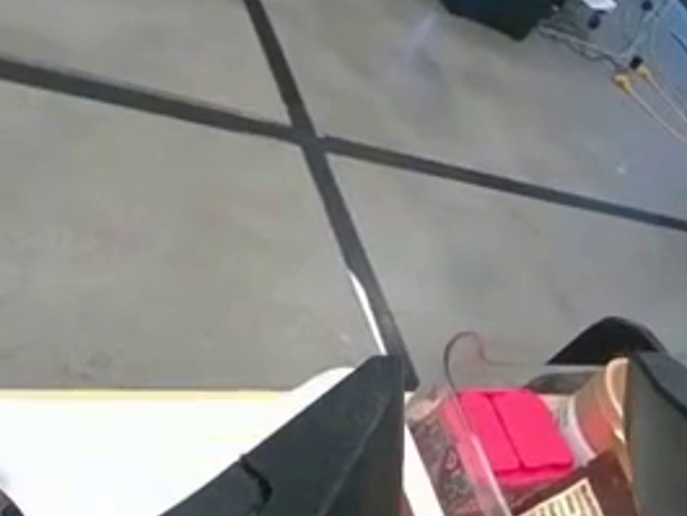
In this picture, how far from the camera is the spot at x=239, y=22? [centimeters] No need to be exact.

260 centimeters from the camera.

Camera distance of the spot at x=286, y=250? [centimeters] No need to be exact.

I'd say 199 centimeters.

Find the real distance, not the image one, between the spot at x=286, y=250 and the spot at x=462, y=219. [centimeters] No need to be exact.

Roughly 71 centimeters in a straight line.

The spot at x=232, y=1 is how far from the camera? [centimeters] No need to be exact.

Its depth is about 267 centimeters.

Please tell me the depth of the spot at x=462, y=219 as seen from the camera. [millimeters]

It's roughly 2494 millimeters from the lens.

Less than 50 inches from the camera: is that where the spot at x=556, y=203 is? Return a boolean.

False

